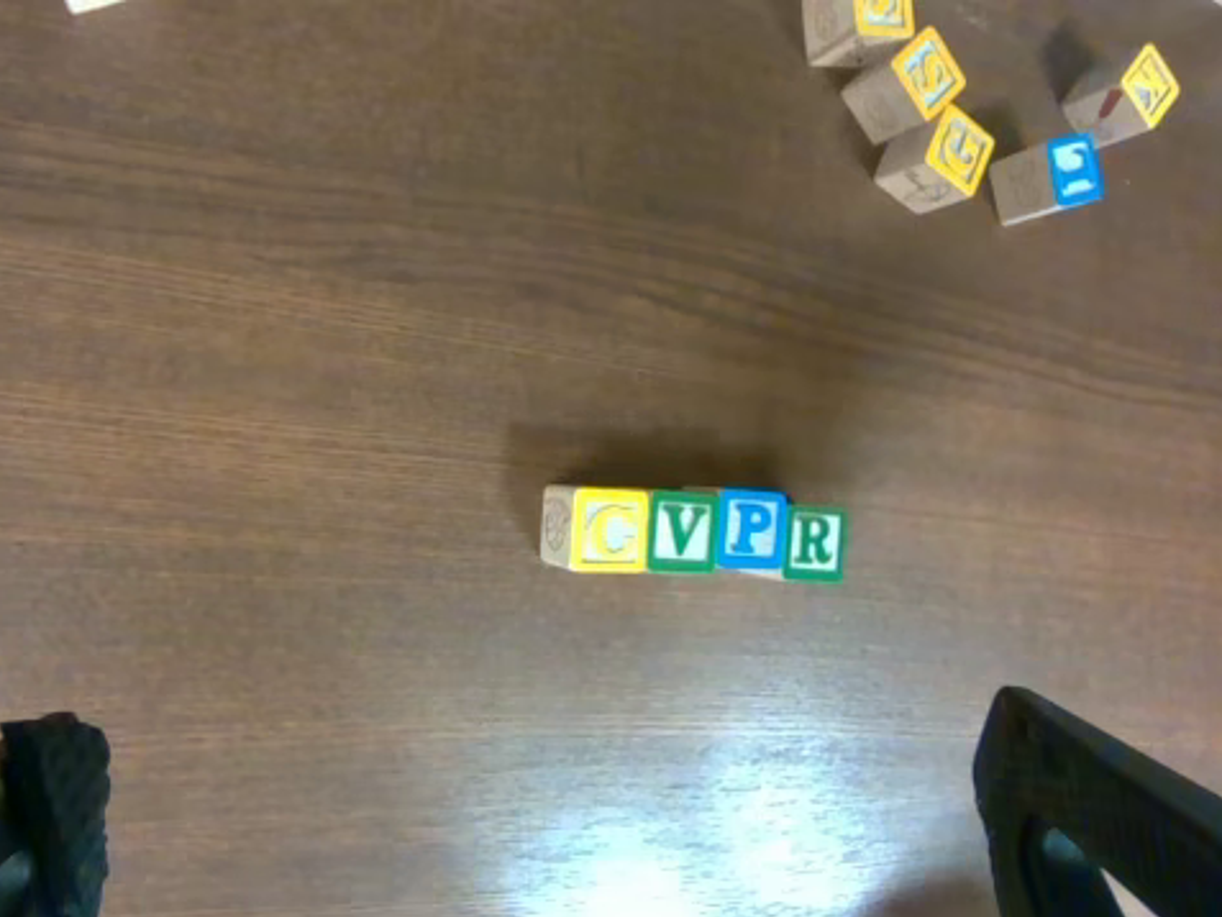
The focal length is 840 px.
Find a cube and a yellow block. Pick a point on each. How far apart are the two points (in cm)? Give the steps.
Cube: pixel (933, 165), depth ~ 35.2 cm
Yellow block: pixel (608, 511), depth ~ 30.2 cm
Gap in the image plane ~ 20.5 cm
Depth gap = 35.2 - 30.2 = 5.0 cm
Straight-line distance = sqrt(gap in the image plane**2 + depth gap**2) = sqrt(20.5**2 + 5.0**2) = 21.1 cm
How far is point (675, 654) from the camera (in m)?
0.346
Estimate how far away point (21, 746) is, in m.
0.085
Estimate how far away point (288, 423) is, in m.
0.293
